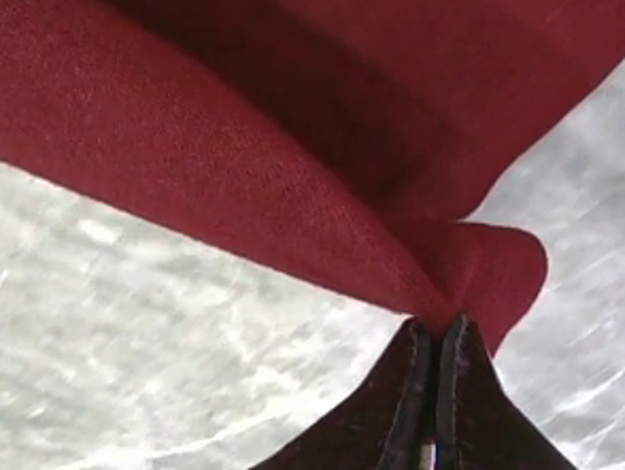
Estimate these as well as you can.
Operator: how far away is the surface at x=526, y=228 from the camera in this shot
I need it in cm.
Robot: It's about 21.4 centimetres away.
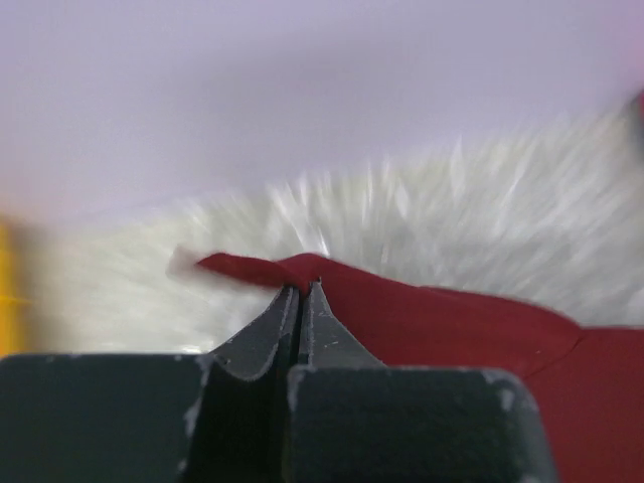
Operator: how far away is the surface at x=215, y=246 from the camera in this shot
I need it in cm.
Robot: It's about 34.2 centimetres away.
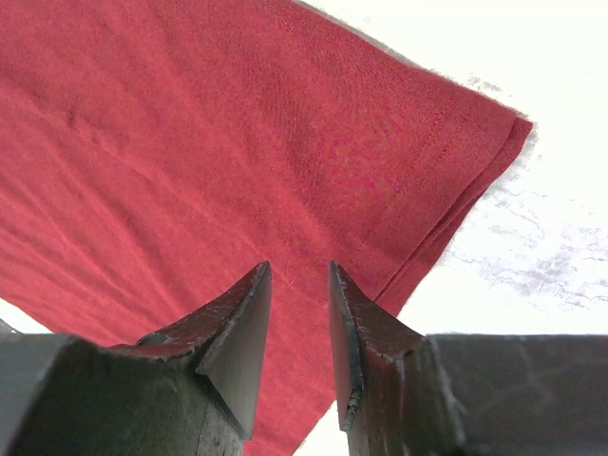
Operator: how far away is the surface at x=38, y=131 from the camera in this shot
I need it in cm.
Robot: It's about 22.9 centimetres away.
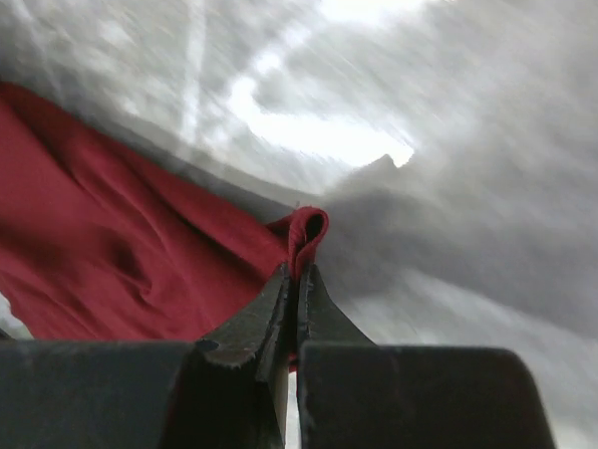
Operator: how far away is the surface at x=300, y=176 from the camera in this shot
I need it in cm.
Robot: It's about 16.1 centimetres away.
